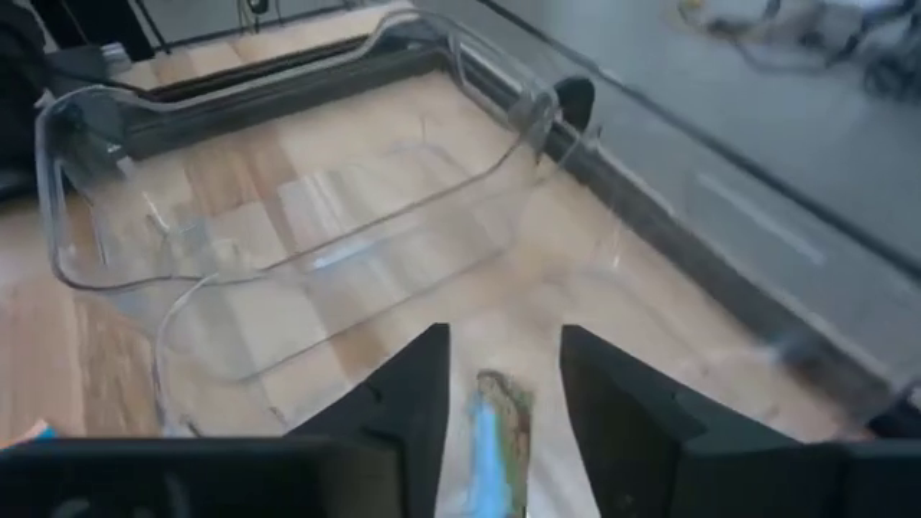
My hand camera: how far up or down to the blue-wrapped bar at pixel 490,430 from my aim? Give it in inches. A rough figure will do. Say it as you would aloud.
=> Down by four inches.
